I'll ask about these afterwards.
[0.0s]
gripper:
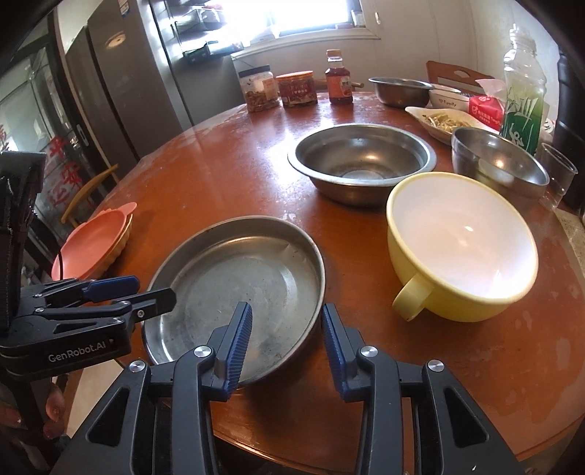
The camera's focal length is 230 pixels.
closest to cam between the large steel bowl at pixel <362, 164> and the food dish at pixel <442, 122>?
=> The large steel bowl.
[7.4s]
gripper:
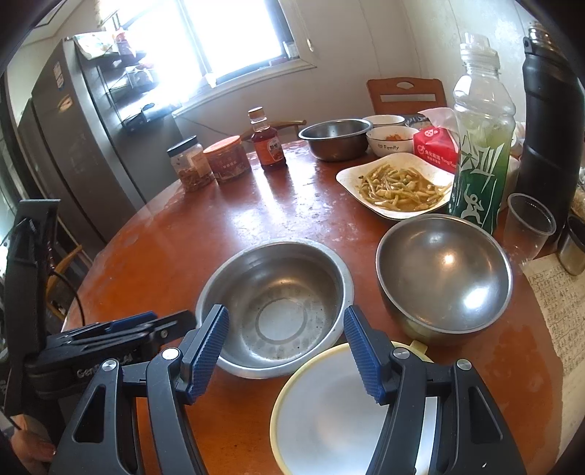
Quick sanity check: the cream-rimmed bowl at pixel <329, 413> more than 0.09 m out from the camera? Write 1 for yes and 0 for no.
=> 1
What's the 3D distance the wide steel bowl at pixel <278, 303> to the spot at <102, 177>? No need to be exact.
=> 1.06 m.
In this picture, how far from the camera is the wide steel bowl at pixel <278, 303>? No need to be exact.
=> 0.23 m.
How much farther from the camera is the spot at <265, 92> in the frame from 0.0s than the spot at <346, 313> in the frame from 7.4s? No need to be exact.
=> 0.40 m.
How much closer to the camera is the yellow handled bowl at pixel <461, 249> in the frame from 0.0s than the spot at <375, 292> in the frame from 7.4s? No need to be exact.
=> 0.07 m.
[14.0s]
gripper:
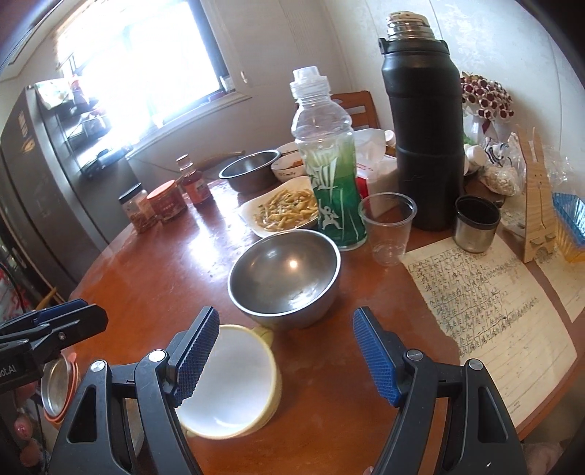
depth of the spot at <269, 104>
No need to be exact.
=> 1.15 m.
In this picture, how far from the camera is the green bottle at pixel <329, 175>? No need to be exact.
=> 0.23 m.
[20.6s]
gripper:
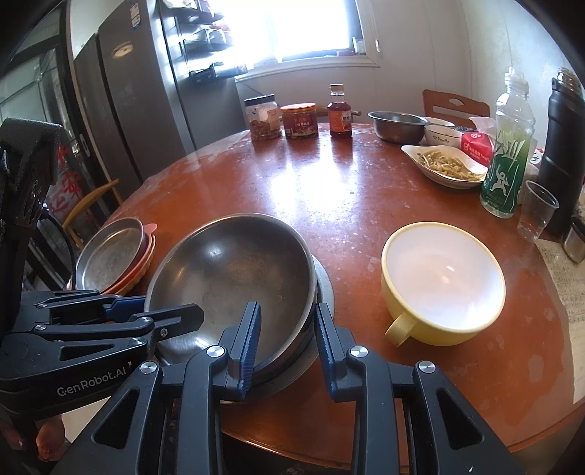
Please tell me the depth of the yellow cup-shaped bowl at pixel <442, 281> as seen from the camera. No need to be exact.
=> 0.18 m.
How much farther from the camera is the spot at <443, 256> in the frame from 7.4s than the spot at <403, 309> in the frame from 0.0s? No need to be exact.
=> 0.07 m.
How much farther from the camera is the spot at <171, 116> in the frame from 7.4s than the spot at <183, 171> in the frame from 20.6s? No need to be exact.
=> 0.55 m.
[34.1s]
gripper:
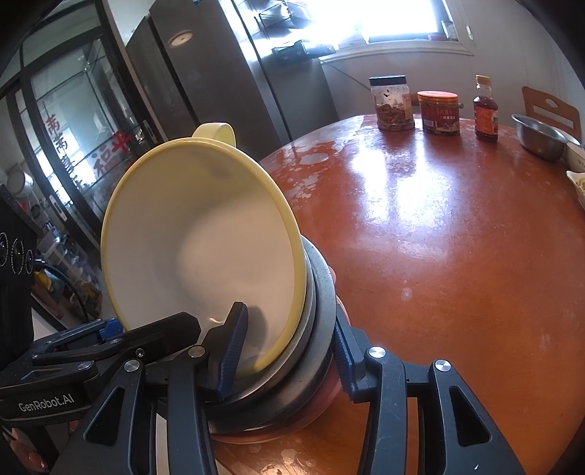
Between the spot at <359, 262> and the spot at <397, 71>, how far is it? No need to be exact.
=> 1.30 m.
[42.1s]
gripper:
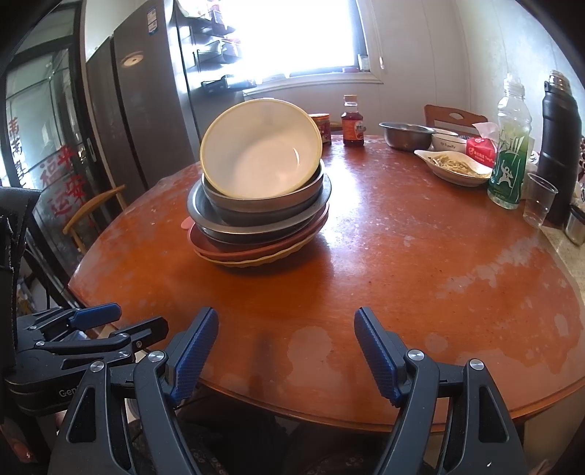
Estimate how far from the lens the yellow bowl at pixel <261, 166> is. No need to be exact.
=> 0.22 m.
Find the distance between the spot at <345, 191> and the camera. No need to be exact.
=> 0.33 m.
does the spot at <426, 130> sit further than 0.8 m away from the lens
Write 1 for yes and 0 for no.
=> 0
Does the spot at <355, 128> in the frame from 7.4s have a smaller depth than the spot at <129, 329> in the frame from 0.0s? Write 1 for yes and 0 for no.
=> 0
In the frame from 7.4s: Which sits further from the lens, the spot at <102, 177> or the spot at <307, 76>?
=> The spot at <307, 76>.
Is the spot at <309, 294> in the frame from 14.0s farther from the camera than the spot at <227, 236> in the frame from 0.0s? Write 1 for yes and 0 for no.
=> 1
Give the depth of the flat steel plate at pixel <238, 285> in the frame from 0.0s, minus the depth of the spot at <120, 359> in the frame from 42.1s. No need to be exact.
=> 0.08 m.
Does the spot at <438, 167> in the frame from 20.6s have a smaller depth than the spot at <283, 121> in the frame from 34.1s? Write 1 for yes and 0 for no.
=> 1
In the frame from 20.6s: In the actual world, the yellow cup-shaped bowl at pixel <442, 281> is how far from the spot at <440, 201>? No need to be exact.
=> 0.17 m.
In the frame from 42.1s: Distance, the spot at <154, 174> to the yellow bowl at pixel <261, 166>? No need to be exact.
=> 1.22 m.
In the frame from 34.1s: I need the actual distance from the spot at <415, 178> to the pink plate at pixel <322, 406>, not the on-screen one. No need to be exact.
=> 0.31 m.
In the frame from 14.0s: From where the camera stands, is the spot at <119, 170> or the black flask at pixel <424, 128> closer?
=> The black flask at pixel <424, 128>.
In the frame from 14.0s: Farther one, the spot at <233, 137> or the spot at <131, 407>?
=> The spot at <233, 137>.
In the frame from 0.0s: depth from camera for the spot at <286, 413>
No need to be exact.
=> 0.10 m.
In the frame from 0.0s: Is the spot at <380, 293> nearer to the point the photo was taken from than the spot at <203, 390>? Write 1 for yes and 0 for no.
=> 0
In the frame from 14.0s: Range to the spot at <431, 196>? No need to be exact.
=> 0.24 m.
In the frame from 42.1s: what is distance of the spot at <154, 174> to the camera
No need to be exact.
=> 1.10 m.
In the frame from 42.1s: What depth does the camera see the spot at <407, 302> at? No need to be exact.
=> 0.16 m.
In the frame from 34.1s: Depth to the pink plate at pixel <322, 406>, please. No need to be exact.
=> 0.10 m.
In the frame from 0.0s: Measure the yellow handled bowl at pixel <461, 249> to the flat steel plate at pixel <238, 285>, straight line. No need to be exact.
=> 0.18 m.
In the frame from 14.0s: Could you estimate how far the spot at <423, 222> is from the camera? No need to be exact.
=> 0.28 m.
